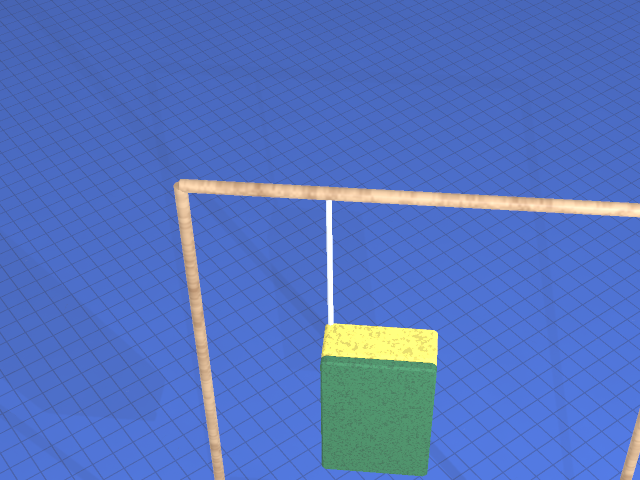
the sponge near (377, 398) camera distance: 22.4 inches.
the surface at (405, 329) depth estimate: 22.4 inches.
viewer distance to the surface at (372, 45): 49.7 inches.
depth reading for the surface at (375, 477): 32.7 inches.
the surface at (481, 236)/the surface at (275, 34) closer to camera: The surface at (481, 236).
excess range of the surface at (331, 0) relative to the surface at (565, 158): 9.1 inches.
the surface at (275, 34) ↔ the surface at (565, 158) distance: 15.0 inches.
